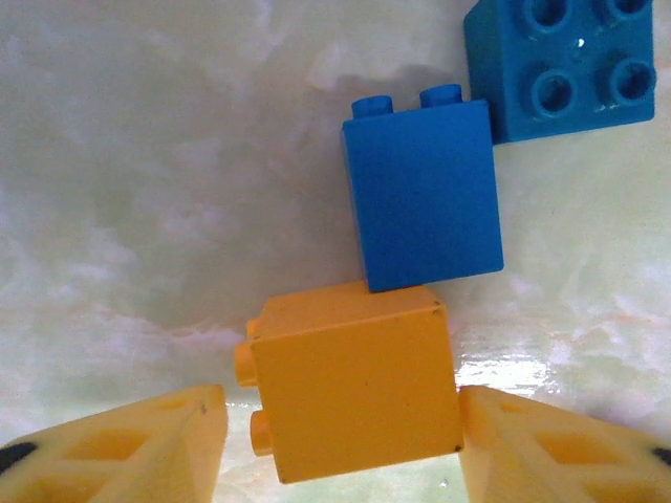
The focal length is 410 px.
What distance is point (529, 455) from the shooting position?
6.1 cm

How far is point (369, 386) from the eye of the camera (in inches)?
3.12

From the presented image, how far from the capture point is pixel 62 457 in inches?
2.40

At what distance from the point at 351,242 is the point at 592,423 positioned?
63 mm

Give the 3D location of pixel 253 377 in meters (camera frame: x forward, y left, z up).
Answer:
(0.083, 0.017, -0.025)

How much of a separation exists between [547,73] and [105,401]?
0.436 feet

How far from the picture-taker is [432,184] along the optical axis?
9.0 centimetres

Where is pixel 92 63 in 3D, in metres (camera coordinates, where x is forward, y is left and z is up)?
(0.098, 0.058, 0.045)

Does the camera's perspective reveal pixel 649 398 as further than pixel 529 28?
Yes

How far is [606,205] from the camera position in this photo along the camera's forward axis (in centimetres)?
10.8

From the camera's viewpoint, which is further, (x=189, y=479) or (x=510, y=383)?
(x=510, y=383)

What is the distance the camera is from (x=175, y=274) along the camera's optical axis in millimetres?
107

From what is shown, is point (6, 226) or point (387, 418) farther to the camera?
point (6, 226)

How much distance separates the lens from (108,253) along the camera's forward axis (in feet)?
0.345

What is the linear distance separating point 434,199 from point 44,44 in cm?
9.8

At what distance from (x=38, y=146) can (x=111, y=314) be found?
4.5 centimetres

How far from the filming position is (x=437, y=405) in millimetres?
80

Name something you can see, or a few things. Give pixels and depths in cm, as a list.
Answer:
- yellow-orange lego (351, 393): 7.9 cm
